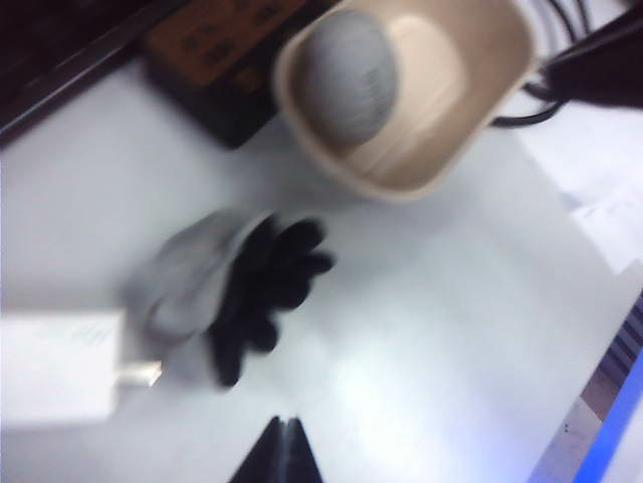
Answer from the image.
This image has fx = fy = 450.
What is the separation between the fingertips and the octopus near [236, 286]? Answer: 9.8 centimetres
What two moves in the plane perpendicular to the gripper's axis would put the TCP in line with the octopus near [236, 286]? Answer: 3.0 centimetres left / 2.7 centimetres down
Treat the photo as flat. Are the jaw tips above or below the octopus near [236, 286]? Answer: below
